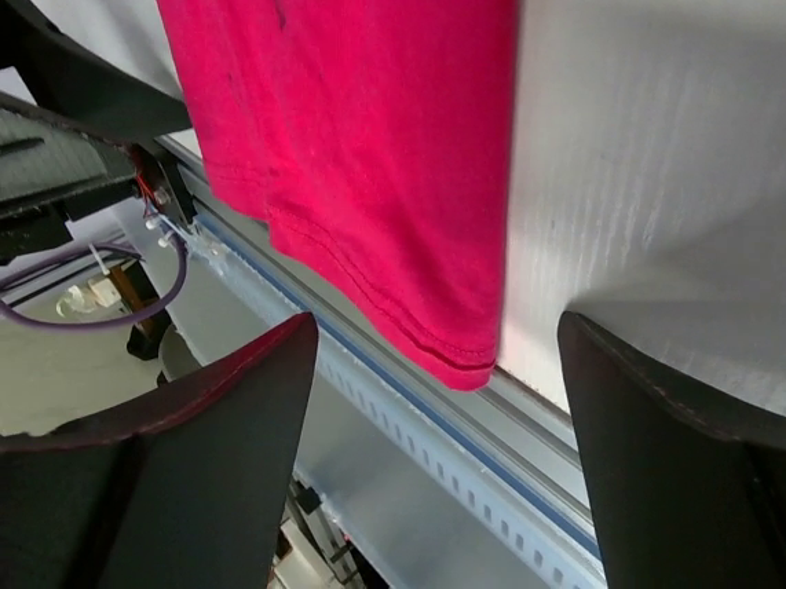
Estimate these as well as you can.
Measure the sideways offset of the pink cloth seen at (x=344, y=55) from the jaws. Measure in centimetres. Left by 2.6 centimeters.
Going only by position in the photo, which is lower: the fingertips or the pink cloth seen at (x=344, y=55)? The fingertips.
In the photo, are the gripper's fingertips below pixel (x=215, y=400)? No.
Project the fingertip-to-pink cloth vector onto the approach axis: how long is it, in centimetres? 6.2 centimeters.
